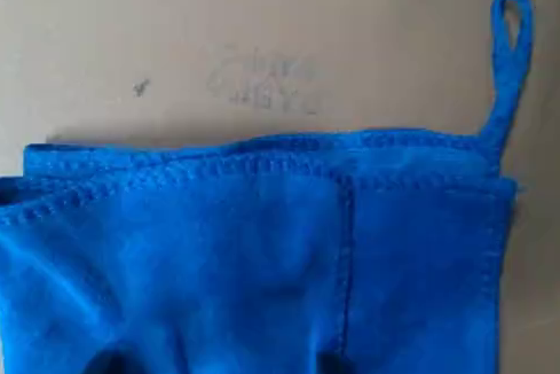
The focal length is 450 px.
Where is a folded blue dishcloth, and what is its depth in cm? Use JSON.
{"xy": [244, 254], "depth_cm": 13.6}
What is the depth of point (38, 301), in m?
0.139
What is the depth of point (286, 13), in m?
0.137
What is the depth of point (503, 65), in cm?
14.1
